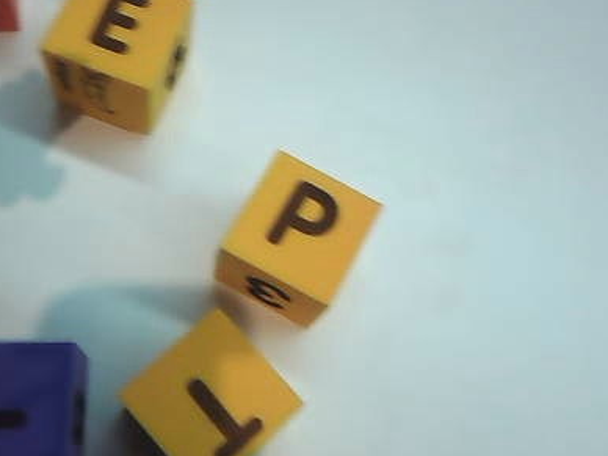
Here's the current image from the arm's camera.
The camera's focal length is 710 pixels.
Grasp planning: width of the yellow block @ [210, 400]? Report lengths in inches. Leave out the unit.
1.9
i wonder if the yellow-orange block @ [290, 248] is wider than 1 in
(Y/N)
Y.
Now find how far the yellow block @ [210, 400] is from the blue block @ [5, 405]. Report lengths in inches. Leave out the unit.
2.9
